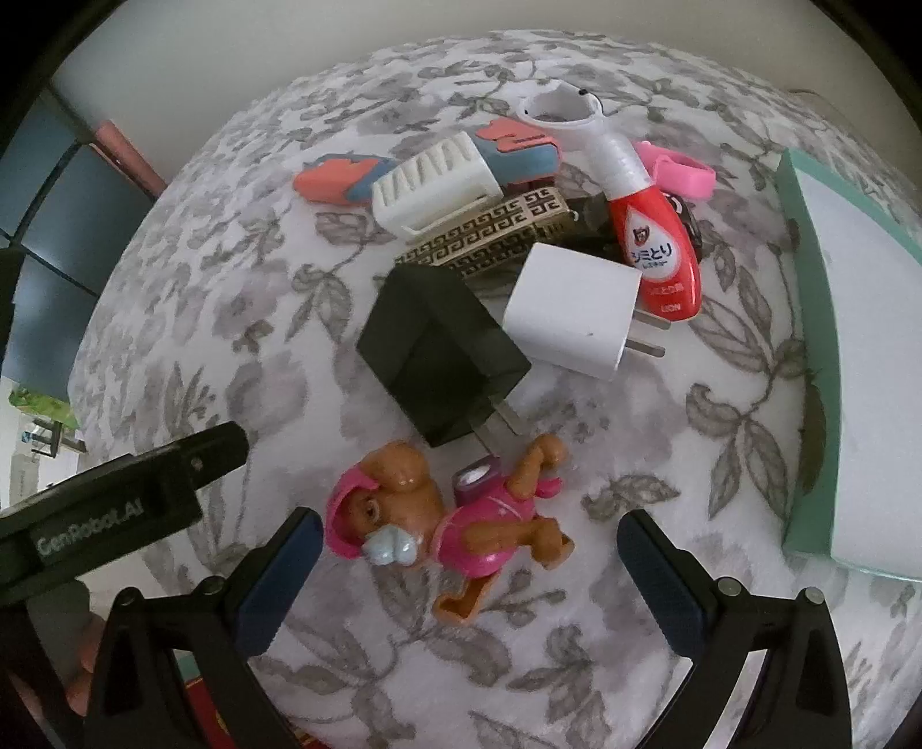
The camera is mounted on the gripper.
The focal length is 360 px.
[request] Compared to 30 mm, is the black charger block seen at x=430, y=341 wider? Answer in JSON.
[reply] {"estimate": true}
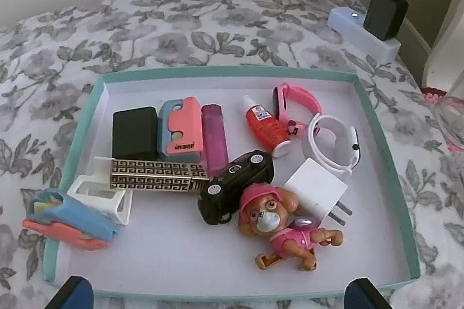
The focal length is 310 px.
[request] Compared to 55 mm, is the gold-patterned bar seen at x=130, y=174 wider? Answer in JSON.
[reply] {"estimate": false}
